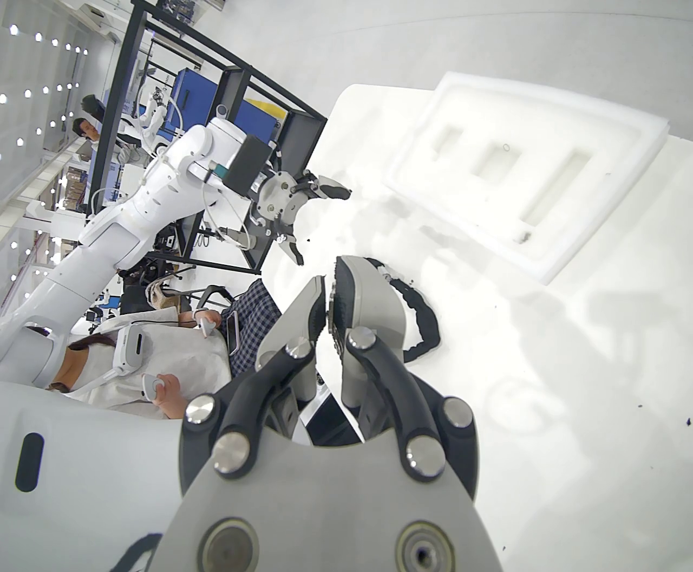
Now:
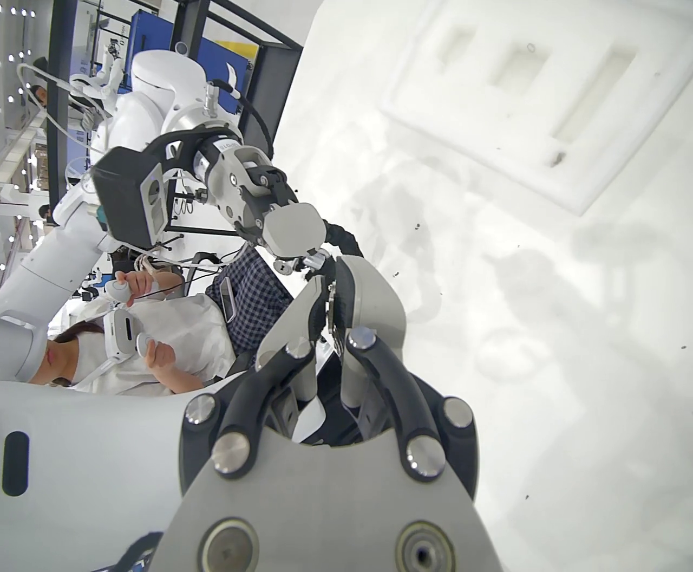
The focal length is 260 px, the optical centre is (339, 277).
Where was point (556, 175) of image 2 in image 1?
[524, 251]
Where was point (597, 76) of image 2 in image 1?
[558, 173]
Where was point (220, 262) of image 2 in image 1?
[229, 296]
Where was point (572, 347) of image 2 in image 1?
[542, 401]
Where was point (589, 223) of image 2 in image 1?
[554, 292]
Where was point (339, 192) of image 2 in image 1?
[345, 245]
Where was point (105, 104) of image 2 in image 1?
[143, 144]
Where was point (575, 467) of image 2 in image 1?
[548, 520]
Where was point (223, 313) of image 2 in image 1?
[227, 345]
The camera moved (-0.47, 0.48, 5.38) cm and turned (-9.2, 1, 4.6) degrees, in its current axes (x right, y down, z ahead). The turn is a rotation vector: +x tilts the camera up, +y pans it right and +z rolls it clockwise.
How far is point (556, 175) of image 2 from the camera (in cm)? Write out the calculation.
Same point in image 1: (524, 251)
Lens distortion: too large to triangulate
Depth by eye ≈ 24.6 cm
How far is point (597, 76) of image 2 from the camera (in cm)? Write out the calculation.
Same point in image 1: (558, 173)
Lens distortion: too large to triangulate
Depth by eye ≈ 21.8 cm
